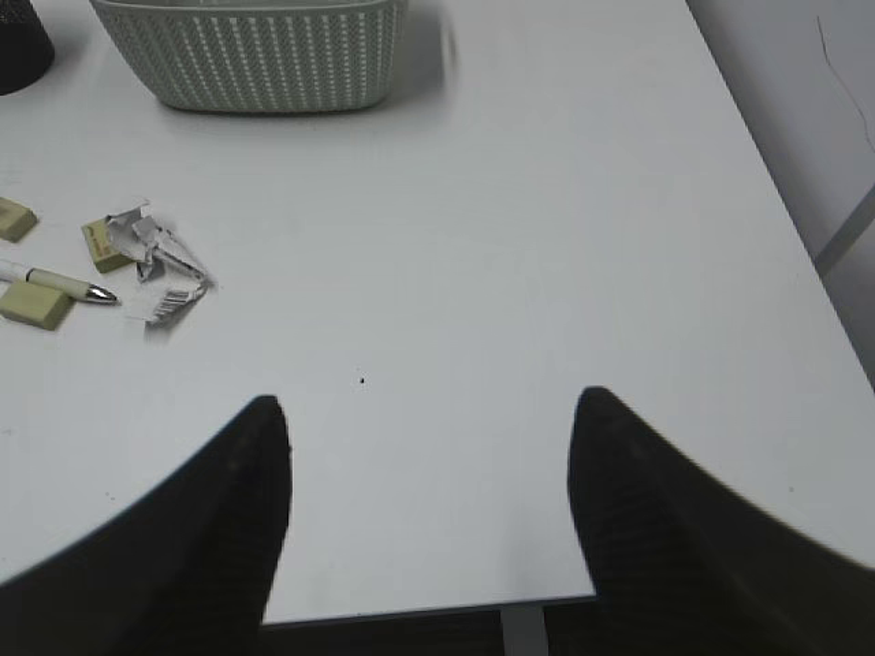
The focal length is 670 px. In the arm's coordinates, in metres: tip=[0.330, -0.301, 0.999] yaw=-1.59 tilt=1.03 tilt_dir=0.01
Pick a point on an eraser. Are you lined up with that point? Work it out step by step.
Eraser: pixel (29, 304)
Spot straight below the gripper: (449, 643)
Error right in the picture ≈ -0.232 m
Error up in the picture ≈ 0.173 m
Picture right, in the arm's axes = (cos(yaw), sin(yaw)) = (cos(-1.59), sin(-1.59)) = (-0.019, -1.000)
Picture up, in the arm's axes = (-sin(yaw), cos(yaw)) = (1.000, -0.019)
Move = error right · picture right + error up · picture up = -0.232 · (-0.019, -1.000) + 0.173 · (1.000, -0.019) = (0.177, 0.229) m
Target = tip + move = (0.330, -0.301) + (0.177, 0.229) = (0.507, -0.072) m
Distance to move = √(0.177² + 0.229²) = 0.289 m
Lined up (within 0.02 m)? 0.289 ≥ 0.02, so no
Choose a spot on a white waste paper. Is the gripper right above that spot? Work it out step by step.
White waste paper: pixel (134, 233)
Spot straight below the gripper: (449, 643)
Error right in the picture ≈ -0.177 m
Error up in the picture ≈ 0.212 m
Picture right, in the arm's axes = (cos(yaw), sin(yaw)) = (cos(-1.59), sin(-1.59)) = (-0.019, -1.000)
Picture up, in the arm's axes = (-sin(yaw), cos(yaw)) = (1.000, -0.019)
Move = error right · picture right + error up · picture up = -0.177 · (-0.019, -1.000) + 0.212 · (1.000, -0.019) = (0.215, 0.173) m
Target = tip + move = (0.330, -0.301) + (0.215, 0.173) = (0.545, -0.128) m
Distance to move = √(0.215² + 0.173²) = 0.276 m
Lined up (within 0.02 m)? 0.276 ≥ 0.02, so no
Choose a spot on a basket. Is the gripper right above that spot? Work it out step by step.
Basket: pixel (208, 55)
Spot straight below the gripper: (449, 643)
Error right in the picture ≈ -0.144 m
Error up in the picture ≈ 0.328 m
Picture right, in the arm's axes = (cos(yaw), sin(yaw)) = (cos(-1.59), sin(-1.59)) = (-0.019, -1.000)
Picture up, in the arm's axes = (-sin(yaw), cos(yaw)) = (1.000, -0.019)
Move = error right · picture right + error up · picture up = -0.144 · (-0.019, -1.000) + 0.328 · (1.000, -0.019) = (0.331, 0.138) m
Target = tip + move = (0.330, -0.301) + (0.331, 0.138) = (0.661, -0.163) m
Distance to move = √(0.331² + 0.138²) = 0.359 m
Lined up (within 0.02 m)? 0.359 ≥ 0.02, so no
